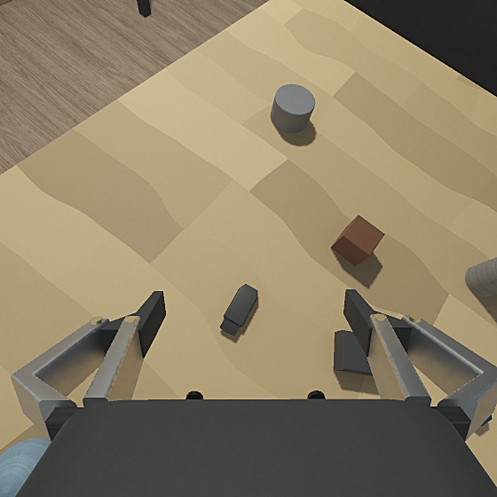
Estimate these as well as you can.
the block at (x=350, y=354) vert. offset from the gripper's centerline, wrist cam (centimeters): down: 7
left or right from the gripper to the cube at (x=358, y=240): right
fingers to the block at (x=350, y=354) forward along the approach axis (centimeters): 5
